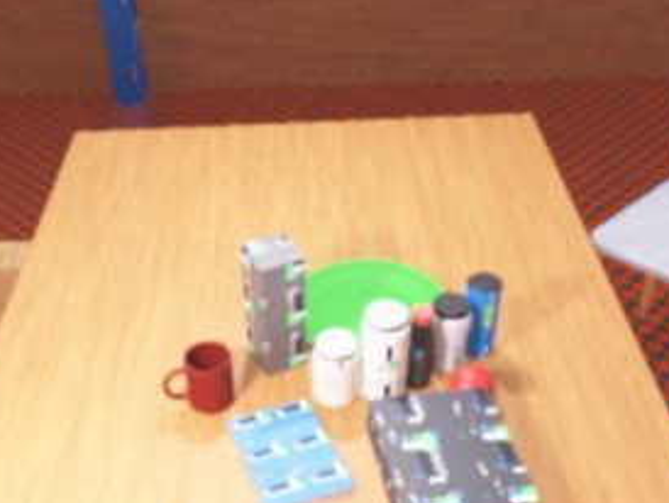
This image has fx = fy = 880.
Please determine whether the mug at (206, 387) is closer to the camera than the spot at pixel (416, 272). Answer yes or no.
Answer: Yes
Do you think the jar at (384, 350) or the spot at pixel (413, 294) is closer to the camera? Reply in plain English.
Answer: The jar at (384, 350) is the nearer one.
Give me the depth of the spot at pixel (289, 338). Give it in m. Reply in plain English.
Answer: 1.33 meters.
